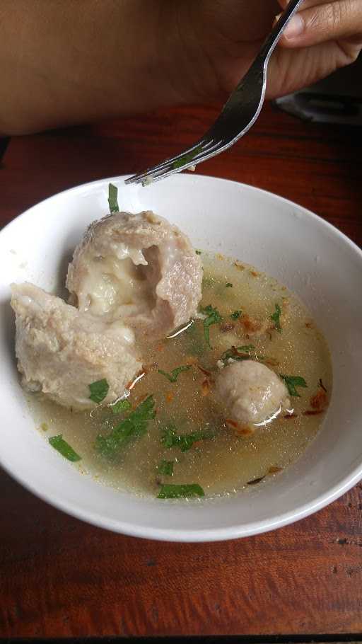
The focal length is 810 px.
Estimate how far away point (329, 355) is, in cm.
35.7
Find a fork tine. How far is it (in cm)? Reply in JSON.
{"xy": [170, 163], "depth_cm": 35.5}
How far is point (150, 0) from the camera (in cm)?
44.0
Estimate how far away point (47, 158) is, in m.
0.446
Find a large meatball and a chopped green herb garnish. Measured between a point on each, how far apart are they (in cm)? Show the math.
Large meatball: at (136, 273), depth ≈ 36.2 cm
Chopped green herb garnish: at (127, 428), depth ≈ 33.3 cm
Offset in the image plane ≈ 6.5 cm
Depth offset = 36.2 - 33.3 = 2.9 cm
Straight-line distance = sqrt(offset in the image plane^2 + depth offset^2) = sqrt(6.5^2 + 2.9^2) = 7.1 cm
